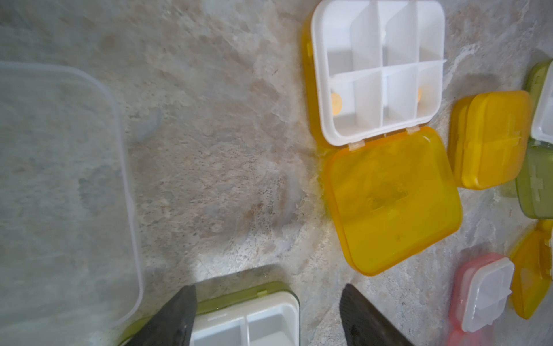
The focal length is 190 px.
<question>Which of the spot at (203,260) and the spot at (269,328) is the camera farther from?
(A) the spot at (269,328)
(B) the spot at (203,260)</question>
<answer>(A) the spot at (269,328)</answer>
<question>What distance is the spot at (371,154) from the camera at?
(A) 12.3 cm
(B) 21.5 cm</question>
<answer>(A) 12.3 cm</answer>
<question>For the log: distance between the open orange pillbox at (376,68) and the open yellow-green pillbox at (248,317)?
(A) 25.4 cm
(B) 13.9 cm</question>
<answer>(B) 13.9 cm</answer>
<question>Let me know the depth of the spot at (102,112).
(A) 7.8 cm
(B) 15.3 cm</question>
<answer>(A) 7.8 cm</answer>
